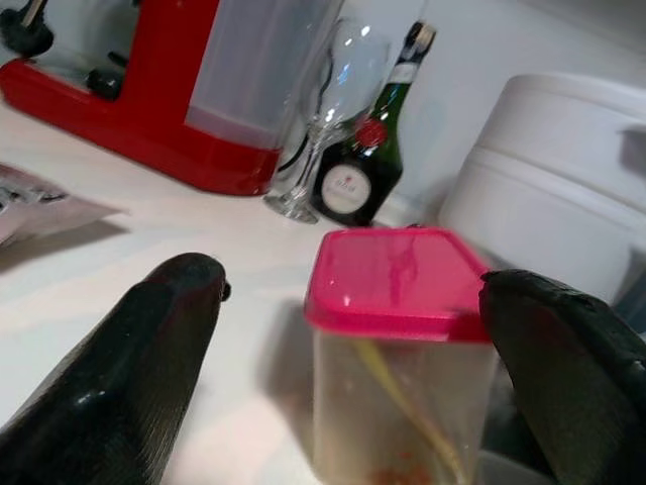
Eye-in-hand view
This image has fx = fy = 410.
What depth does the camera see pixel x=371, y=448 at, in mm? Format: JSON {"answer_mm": 127}
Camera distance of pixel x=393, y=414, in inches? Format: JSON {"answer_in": 4.8}
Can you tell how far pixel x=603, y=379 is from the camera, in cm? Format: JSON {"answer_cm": 6.2}
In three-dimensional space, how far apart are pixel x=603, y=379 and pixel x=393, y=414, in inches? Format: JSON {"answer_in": 2.8}
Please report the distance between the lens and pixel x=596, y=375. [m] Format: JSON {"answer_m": 0.063}
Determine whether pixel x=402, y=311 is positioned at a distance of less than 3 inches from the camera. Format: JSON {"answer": false}
